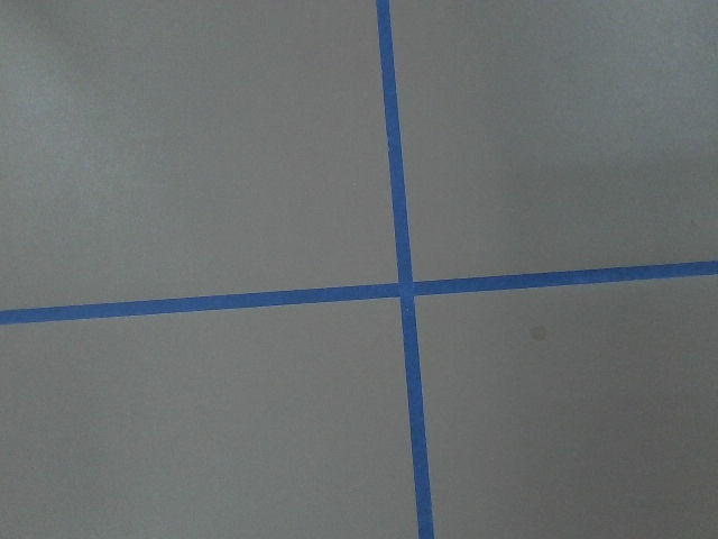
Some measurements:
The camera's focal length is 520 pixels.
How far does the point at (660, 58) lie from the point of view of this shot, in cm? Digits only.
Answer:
38.5
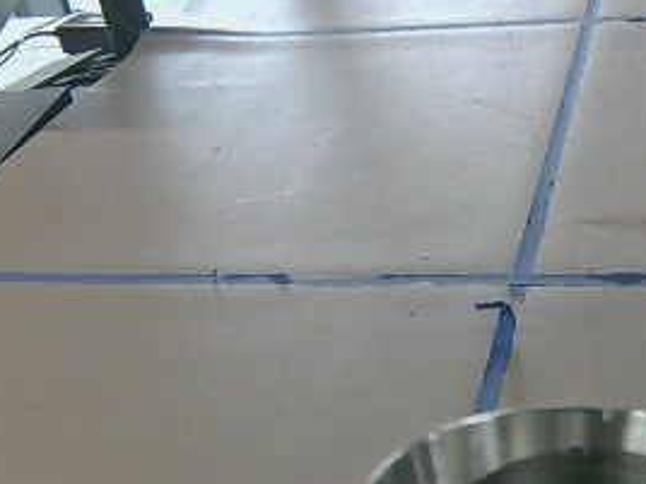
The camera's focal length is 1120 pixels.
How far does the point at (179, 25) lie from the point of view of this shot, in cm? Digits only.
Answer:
107.2
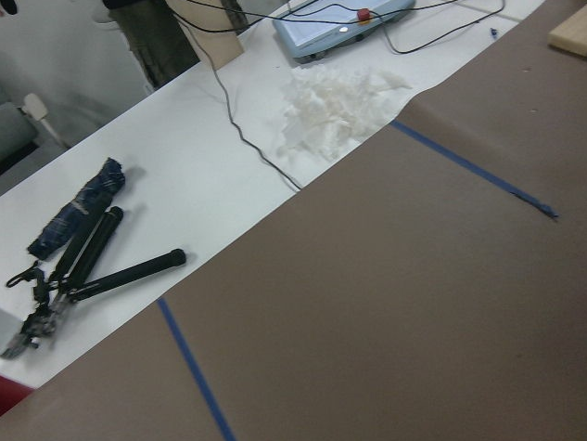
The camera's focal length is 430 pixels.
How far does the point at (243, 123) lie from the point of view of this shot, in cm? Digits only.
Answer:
89.2
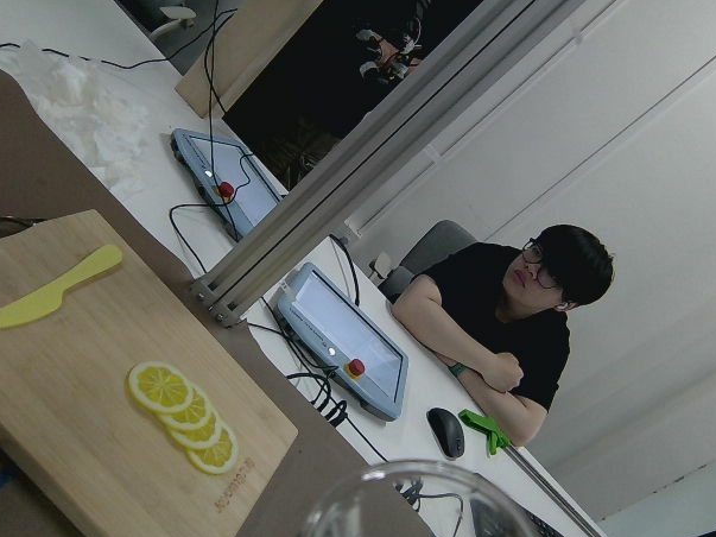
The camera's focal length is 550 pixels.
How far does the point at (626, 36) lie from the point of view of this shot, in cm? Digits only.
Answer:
211.4
